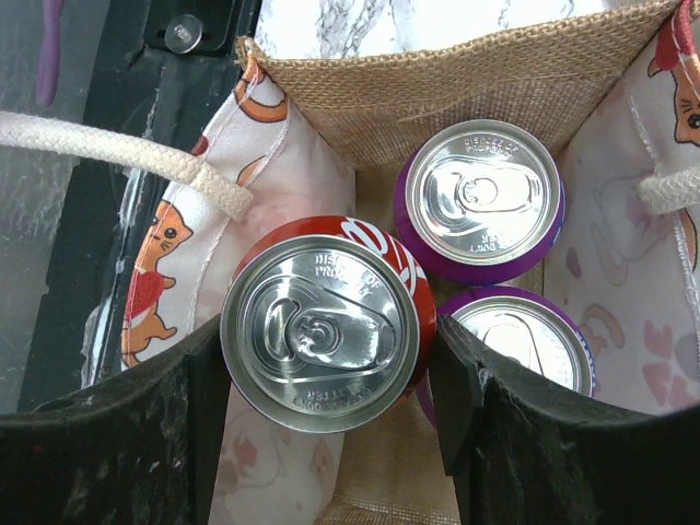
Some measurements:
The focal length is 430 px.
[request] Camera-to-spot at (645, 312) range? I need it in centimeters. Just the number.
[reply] 15.8
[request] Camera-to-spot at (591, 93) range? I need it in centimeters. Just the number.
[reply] 14.7
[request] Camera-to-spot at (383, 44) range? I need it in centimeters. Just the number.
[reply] 28.9
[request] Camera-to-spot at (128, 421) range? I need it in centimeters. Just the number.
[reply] 7.0
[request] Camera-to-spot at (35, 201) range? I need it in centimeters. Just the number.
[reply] 33.6
